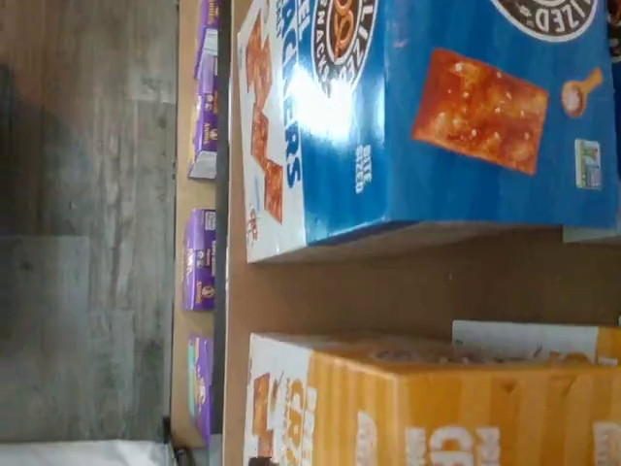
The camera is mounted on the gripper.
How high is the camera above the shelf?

344 mm

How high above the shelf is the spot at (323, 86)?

160 mm

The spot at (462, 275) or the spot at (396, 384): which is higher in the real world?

the spot at (396, 384)

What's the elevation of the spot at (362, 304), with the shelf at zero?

0 mm

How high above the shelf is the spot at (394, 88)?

212 mm

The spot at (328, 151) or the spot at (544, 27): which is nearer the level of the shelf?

the spot at (328, 151)

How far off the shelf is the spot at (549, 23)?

218 mm

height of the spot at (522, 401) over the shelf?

217 mm

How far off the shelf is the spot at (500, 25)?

218 mm

